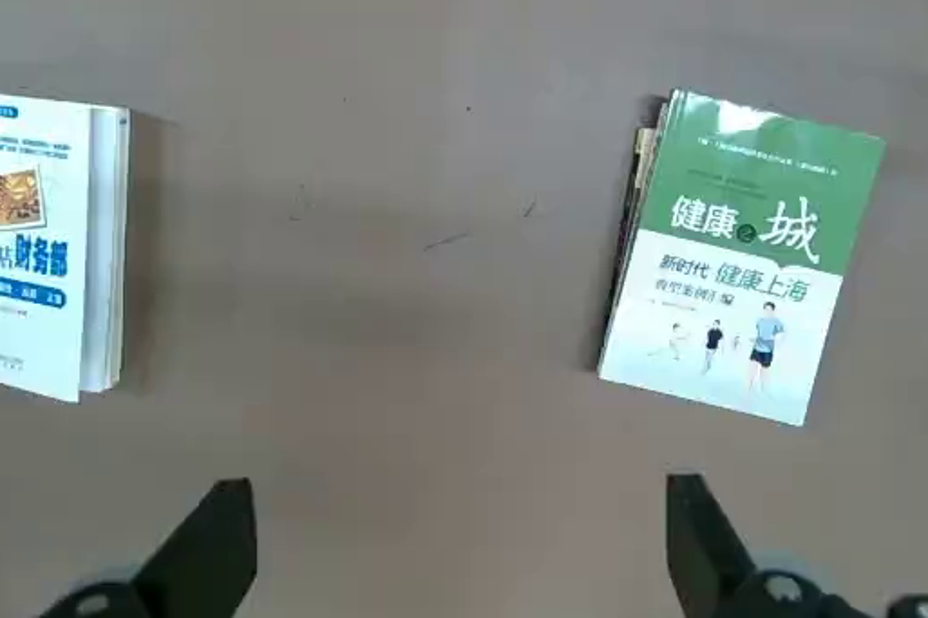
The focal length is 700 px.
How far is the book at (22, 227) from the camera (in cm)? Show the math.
Actual size: about 23.6 cm
Edge pixels: (15, 387), (28, 98)
Size in pixels = sqrt((28 - 15)^2 + (387 - 98)^2) = 289 px
Distance from the camera = focal length * actual size / size in pixels = 700 * 23.6 / 289 = 57.2 cm
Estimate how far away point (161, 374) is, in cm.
60.9
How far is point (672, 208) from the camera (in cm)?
55.3
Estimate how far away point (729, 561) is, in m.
0.105
